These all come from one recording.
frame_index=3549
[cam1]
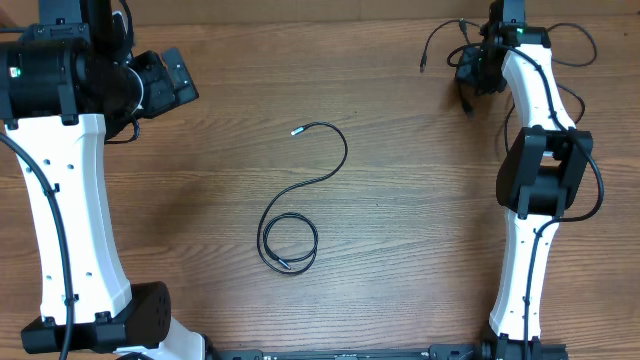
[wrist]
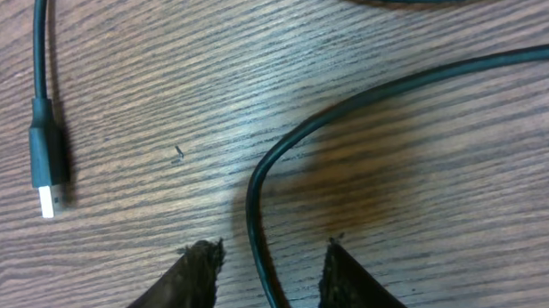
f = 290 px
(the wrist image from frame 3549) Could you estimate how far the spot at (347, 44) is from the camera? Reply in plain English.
Depth: 102 millimetres.

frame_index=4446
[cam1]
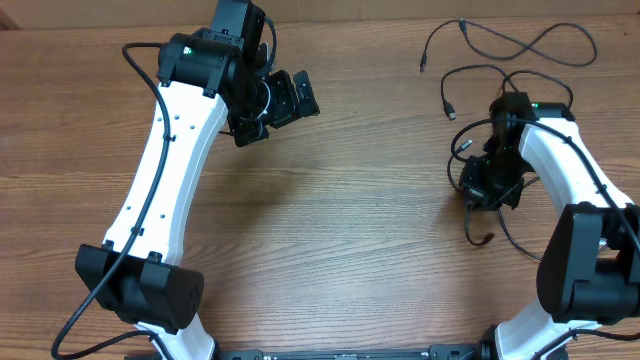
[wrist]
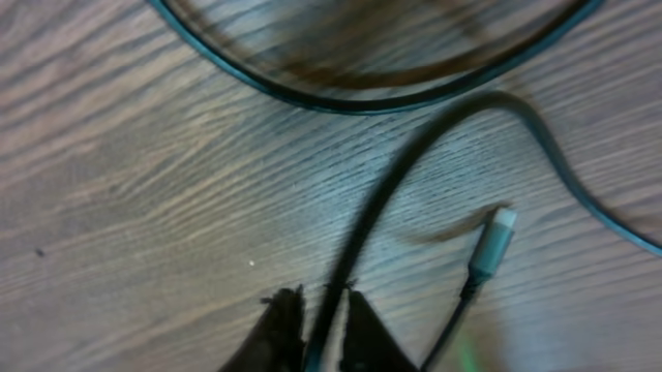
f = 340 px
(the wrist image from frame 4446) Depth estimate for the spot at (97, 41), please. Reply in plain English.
Maybe 112 millimetres.

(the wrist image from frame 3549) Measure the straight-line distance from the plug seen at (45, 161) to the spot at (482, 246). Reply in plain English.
Around 170 millimetres, point to point.

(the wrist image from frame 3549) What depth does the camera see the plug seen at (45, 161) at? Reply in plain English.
Estimated at 116 millimetres.

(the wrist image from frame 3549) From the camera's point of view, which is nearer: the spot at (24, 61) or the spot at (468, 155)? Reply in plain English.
The spot at (468, 155) sits closer.

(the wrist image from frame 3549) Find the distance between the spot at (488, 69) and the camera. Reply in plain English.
Roughly 95 millimetres from the viewpoint.

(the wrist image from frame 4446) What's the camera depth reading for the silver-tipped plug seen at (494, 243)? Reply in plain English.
It's about 152 millimetres away.

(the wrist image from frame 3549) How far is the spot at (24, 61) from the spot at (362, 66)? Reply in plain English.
My estimate is 145 millimetres.

